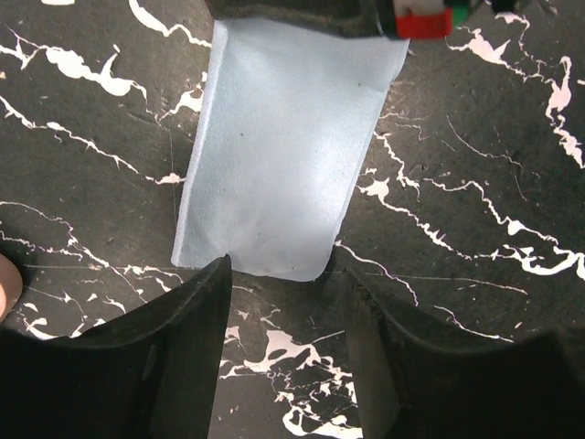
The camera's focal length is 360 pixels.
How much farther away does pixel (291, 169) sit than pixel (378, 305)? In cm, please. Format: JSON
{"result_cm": 5.0}

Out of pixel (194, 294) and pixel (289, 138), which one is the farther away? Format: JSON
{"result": "pixel (289, 138)"}

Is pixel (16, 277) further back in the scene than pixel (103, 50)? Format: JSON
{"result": true}

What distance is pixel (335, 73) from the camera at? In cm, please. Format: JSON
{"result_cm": 13.3}

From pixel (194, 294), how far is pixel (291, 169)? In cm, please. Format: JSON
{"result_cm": 6.6}

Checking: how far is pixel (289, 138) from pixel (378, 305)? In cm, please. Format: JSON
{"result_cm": 7.5}

